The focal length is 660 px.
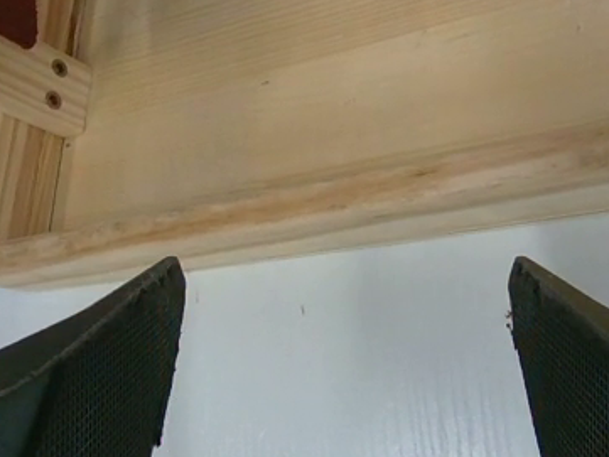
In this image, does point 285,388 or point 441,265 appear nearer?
point 441,265

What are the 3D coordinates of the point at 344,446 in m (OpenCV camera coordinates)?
(0.017, 0.090, 0.281)

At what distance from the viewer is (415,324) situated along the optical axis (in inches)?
10.87

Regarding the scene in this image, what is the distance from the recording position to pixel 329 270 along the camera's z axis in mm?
305

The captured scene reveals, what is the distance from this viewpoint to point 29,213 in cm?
39.8

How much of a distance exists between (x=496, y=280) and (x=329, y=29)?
0.156 metres

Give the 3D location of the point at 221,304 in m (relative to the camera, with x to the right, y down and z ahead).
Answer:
(-0.040, 0.037, 0.334)

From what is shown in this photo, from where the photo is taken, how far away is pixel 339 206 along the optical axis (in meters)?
0.250

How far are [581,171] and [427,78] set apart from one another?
0.108 meters

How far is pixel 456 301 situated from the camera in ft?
0.881

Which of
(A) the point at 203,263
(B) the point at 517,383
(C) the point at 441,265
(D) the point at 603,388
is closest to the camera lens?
(D) the point at 603,388

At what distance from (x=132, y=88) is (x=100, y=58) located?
0.144ft

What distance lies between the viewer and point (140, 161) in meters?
0.383

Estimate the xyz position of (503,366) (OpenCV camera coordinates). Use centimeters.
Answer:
(7.7, 5.3, 25.2)

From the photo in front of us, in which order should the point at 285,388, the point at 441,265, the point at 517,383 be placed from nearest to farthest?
the point at 517,383 < the point at 441,265 < the point at 285,388

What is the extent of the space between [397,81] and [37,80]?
0.222 metres

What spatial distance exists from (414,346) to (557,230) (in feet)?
0.246

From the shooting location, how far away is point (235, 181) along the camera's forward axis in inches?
13.46

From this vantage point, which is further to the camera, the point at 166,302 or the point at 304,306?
the point at 304,306

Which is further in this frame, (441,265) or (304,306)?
(304,306)

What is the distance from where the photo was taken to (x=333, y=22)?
332 mm

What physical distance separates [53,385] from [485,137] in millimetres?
222

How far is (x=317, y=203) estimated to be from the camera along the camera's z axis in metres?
0.256
